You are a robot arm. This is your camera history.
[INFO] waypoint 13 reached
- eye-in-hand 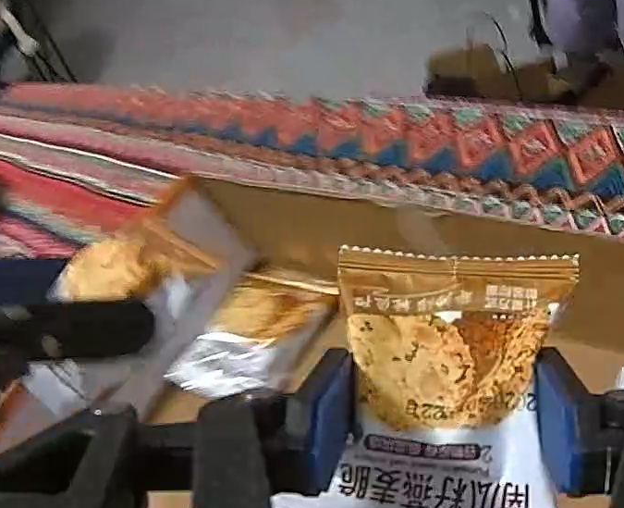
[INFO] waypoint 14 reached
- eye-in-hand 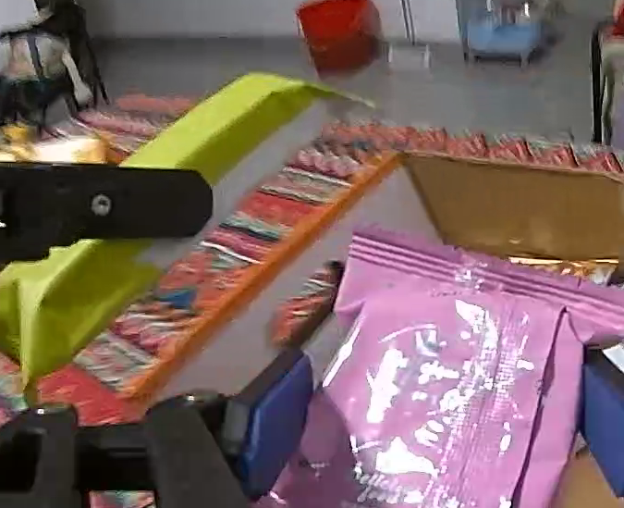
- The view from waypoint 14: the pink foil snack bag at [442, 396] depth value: 0.126m.
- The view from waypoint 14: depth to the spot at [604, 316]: 0.134m.
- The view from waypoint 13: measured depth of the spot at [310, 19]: 2.331m.
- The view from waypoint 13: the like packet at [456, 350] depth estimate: 0.142m.
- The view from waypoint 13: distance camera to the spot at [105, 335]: 0.188m.
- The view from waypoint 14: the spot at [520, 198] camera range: 0.366m.
